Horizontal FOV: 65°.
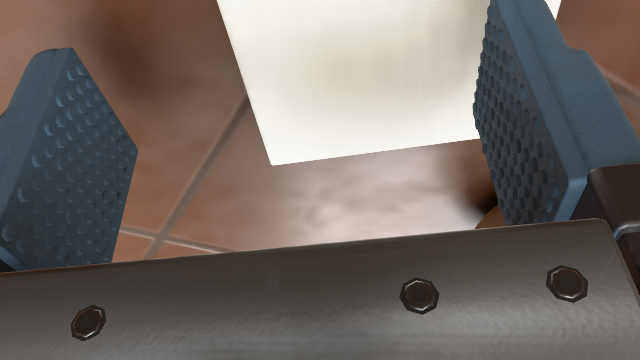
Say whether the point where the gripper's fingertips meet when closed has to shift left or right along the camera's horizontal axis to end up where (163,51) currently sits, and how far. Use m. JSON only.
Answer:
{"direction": "left", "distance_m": 0.036}

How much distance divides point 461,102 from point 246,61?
6.9cm

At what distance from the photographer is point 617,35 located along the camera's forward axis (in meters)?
0.149

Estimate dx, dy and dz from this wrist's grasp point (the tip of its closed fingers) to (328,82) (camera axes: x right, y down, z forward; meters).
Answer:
(0.010, -0.004, 0.023)

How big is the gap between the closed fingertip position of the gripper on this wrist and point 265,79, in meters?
0.023

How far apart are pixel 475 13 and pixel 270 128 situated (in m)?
0.071

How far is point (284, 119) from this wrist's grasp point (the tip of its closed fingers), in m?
0.035

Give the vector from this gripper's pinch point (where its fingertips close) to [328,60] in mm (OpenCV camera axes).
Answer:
(10, -9, 17)

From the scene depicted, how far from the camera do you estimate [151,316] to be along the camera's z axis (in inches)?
2.60

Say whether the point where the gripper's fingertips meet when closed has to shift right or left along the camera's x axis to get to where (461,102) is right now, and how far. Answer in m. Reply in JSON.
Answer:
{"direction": "right", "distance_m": 0.053}

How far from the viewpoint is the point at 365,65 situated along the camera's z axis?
0.485 ft

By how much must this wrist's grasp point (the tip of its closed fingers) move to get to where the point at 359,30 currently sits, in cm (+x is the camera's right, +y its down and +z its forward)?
(1.9, -1.6, 0.9)

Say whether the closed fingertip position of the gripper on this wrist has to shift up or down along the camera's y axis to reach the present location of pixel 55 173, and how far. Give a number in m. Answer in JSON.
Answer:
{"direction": "down", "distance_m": 0.024}

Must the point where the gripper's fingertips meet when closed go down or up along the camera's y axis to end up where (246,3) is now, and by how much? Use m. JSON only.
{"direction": "up", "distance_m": 0.020}

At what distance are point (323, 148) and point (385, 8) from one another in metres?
0.057

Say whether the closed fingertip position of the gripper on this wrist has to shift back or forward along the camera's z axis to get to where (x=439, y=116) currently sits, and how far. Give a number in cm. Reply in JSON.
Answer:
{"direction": "forward", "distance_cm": 3.8}

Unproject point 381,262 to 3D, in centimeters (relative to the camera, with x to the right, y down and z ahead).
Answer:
(0.8, 1.1, 6.6)

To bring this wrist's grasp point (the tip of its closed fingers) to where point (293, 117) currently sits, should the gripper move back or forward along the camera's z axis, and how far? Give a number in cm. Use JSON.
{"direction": "forward", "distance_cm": 3.4}

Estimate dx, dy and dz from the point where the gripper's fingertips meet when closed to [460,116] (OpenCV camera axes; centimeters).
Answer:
(5.4, 0.4, 3.9)

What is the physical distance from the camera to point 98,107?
0.412 ft
